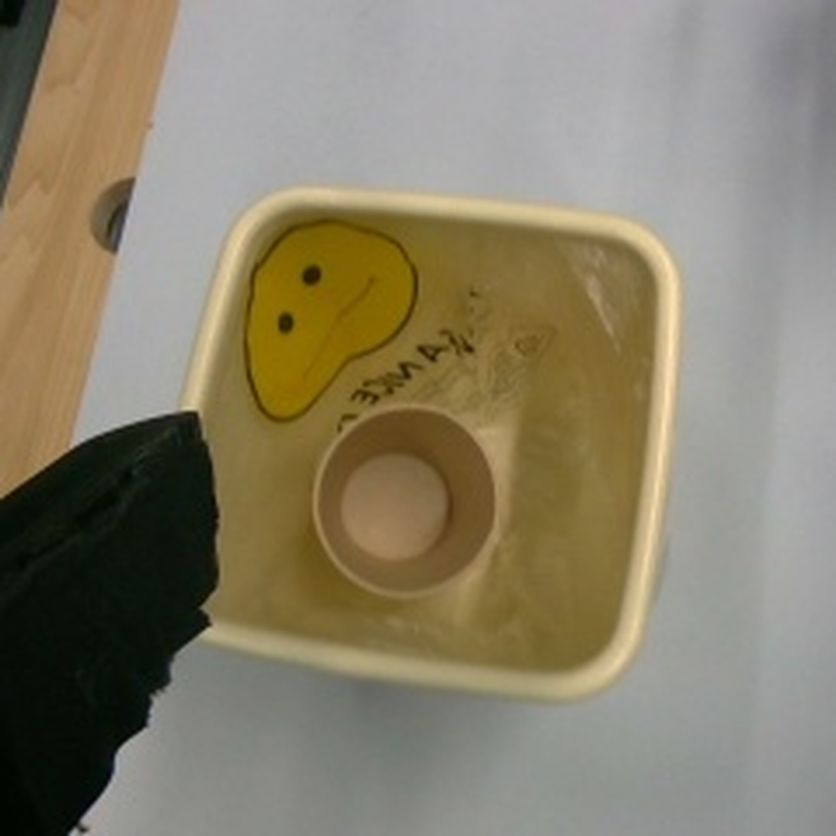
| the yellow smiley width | 0.068 m. |
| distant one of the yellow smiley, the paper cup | The paper cup. |
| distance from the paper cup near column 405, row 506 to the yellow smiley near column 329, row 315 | 0.107 m. |
